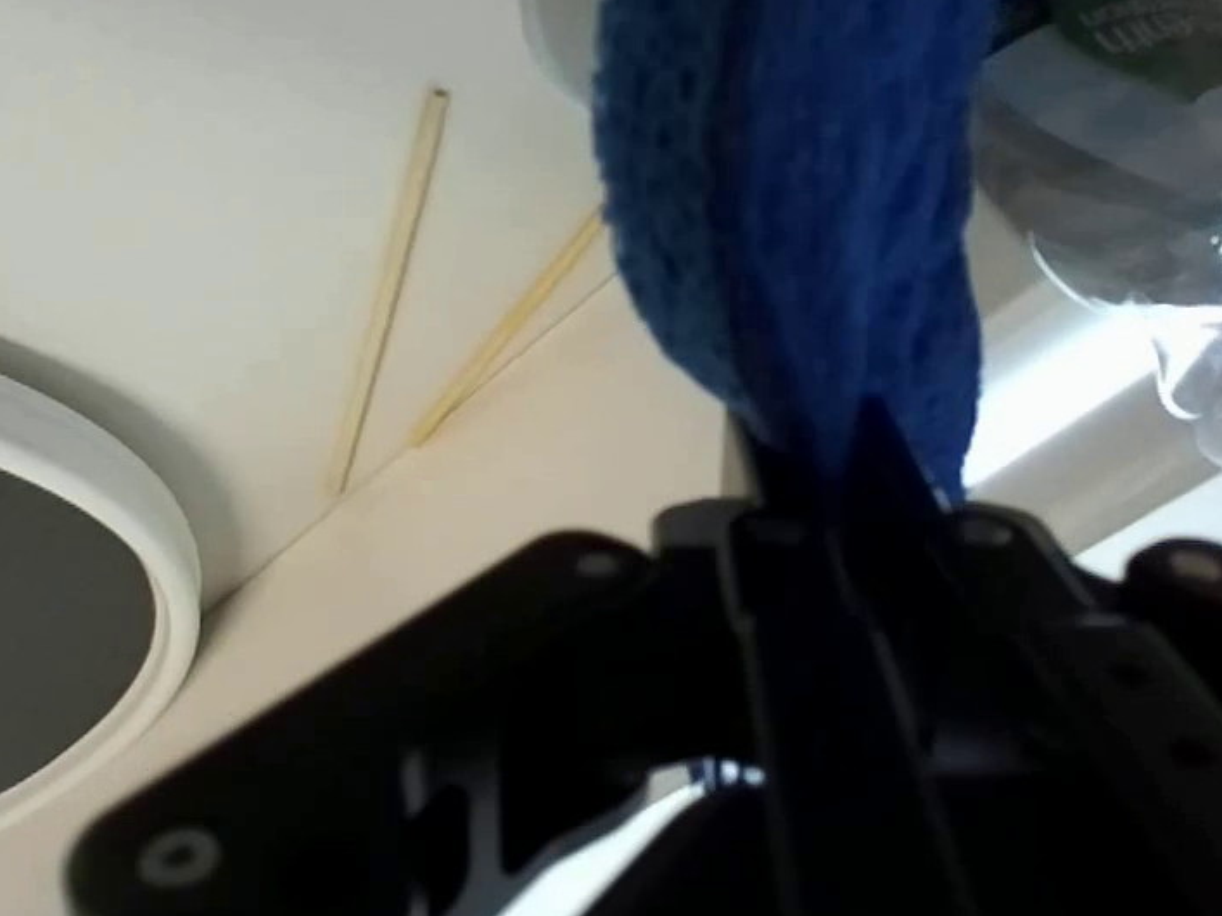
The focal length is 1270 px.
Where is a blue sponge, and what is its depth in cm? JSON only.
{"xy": [797, 19], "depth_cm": 13.3}
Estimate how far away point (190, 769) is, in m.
0.09
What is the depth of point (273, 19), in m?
0.33
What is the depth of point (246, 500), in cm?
51.6
